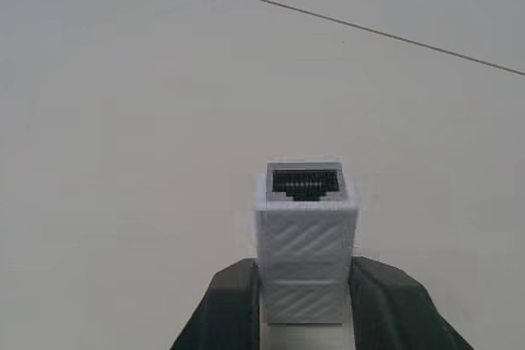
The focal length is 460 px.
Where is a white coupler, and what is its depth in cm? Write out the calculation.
Position in the image: (301, 222)
Opposite edges: (257, 241), (354, 241)
Apparent size = 354 − 257 = 97 px
True size ≈ 1.9 cm
Depth = focal length × true size ÷ apparent size = 460 × 1.9 ÷ 97 = 9.0 cm
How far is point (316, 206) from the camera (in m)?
0.086
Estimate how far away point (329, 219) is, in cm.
8.7
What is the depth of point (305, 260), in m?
0.094
